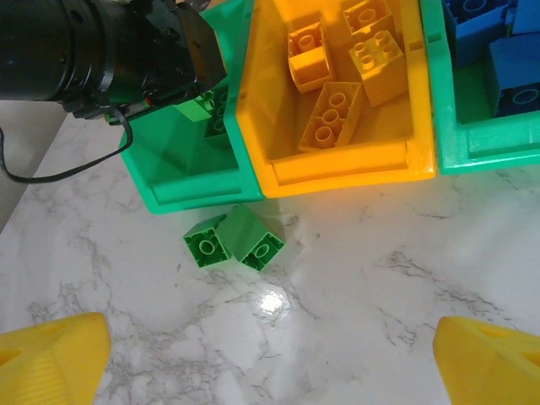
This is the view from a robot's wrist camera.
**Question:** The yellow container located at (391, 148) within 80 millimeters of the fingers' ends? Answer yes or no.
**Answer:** No.

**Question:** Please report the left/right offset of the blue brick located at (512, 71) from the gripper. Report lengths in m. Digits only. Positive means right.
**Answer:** 0.144

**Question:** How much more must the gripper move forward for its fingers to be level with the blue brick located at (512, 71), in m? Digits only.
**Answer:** 0.145

